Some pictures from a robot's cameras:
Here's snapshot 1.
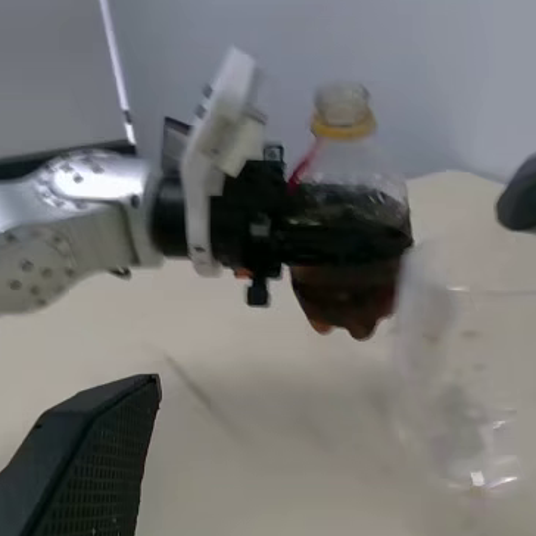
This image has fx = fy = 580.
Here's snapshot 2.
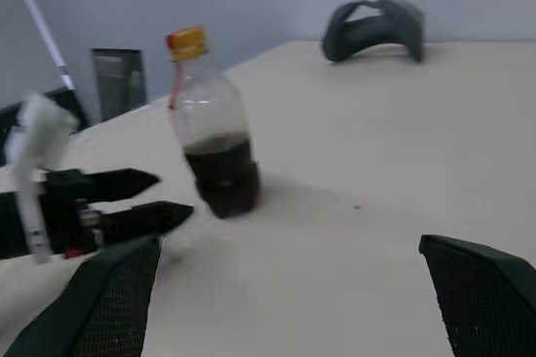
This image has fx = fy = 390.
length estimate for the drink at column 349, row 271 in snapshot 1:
13 centimeters
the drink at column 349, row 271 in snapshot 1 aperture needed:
6 centimeters
